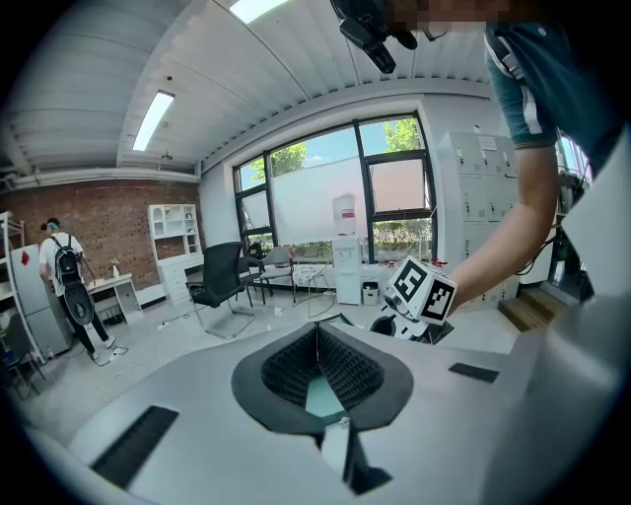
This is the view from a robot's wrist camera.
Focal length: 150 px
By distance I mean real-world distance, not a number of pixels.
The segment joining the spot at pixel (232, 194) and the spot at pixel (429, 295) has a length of 4.42 m.
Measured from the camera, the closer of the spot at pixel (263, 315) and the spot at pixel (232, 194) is the spot at pixel (263, 315).
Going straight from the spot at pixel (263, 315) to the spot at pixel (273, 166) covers 3.14 m.
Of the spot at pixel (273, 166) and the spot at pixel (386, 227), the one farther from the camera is the spot at pixel (273, 166).
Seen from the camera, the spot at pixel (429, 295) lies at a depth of 0.19 m.
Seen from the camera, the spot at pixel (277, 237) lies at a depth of 3.47 m.
